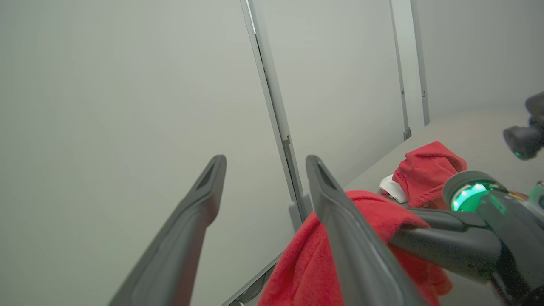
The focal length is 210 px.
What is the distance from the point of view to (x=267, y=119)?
2.451 ft

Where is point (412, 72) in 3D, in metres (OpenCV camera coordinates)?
(0.913, -0.487, 1.322)

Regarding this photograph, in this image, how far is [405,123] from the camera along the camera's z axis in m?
1.463

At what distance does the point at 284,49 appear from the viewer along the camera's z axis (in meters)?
0.770

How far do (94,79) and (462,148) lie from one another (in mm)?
1002

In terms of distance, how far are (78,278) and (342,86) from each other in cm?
112.3

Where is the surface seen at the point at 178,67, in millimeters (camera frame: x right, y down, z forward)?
(-253, -216, 555)

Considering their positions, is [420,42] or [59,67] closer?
[59,67]

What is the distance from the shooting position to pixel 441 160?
1.350 feet

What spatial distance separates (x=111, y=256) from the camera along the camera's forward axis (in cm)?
48.0

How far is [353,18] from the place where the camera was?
40.17 inches

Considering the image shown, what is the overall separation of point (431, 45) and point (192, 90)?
1.392 metres

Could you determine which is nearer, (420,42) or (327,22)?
(327,22)

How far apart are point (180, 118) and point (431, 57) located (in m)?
1.446

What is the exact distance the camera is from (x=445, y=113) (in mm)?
1247

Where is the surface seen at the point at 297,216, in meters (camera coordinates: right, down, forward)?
(0.105, 0.287, 0.855)

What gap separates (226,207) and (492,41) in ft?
4.761

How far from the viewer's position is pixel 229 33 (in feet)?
2.101

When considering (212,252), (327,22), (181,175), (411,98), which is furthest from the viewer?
(411,98)

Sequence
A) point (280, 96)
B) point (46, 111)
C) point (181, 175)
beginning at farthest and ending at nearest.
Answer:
point (280, 96) → point (181, 175) → point (46, 111)

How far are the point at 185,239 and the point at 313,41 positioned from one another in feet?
3.082

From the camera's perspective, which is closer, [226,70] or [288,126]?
[226,70]

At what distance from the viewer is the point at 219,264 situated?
25.81 inches
